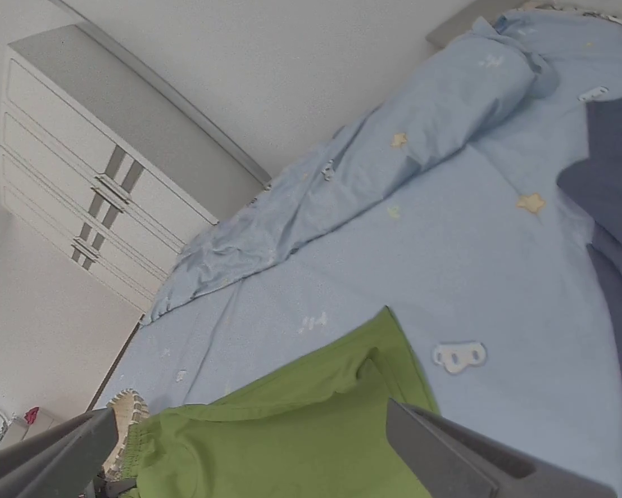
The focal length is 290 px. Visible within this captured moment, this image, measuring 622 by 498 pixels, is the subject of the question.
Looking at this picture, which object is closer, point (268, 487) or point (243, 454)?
point (268, 487)

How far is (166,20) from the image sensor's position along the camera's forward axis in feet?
3.854

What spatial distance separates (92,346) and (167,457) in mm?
3208

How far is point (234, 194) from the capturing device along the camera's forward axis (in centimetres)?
157.8

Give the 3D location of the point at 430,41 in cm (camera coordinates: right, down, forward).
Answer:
(53.1, -85.1, 106.9)

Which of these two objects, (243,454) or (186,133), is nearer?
(243,454)

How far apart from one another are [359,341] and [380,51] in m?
1.356

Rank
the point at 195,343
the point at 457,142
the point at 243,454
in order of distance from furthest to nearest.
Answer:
1. the point at 195,343
2. the point at 457,142
3. the point at 243,454

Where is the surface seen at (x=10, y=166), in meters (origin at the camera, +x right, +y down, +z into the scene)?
(-2.019, -0.634, 1.301)

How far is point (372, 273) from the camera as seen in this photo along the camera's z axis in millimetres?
430

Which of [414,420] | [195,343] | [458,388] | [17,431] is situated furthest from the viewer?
[17,431]

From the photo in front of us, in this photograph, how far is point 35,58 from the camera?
882mm

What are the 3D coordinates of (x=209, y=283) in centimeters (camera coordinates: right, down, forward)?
(-32.1, 10.8, 88.2)

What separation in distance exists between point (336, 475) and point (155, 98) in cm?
182.5

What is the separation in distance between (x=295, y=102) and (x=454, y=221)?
1.312 m

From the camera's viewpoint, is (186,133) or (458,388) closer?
(458,388)

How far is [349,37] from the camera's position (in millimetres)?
1193

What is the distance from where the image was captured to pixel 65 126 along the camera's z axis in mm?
1098

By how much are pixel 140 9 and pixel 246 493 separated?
195.8 centimetres

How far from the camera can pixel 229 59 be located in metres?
1.318

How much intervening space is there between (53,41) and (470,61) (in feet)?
6.170

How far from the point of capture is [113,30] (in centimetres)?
118.6

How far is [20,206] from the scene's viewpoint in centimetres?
158.5
